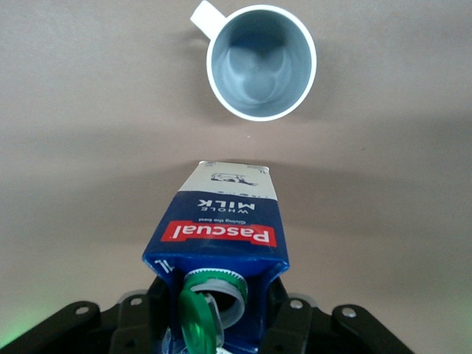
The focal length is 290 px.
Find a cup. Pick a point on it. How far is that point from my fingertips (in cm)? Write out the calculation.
Where the fingertips would meet: at (220, 288), depth ≈ 16.4 cm
Cup: at (261, 55), depth ≈ 29.4 cm
Forward = object depth − fingertip depth = 29.4 − 16.4 = 13.0 cm
Right of the fingertips ≈ 3.4 cm
Down from the fingertips ≈ -19.1 cm
Straight-line distance = √(forward² + right² + down²) = √(13.0² + 3.4² + (-19.1)²) = 23.4 cm
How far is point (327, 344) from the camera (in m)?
0.10
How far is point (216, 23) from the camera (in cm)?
21.5
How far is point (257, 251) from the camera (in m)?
0.14
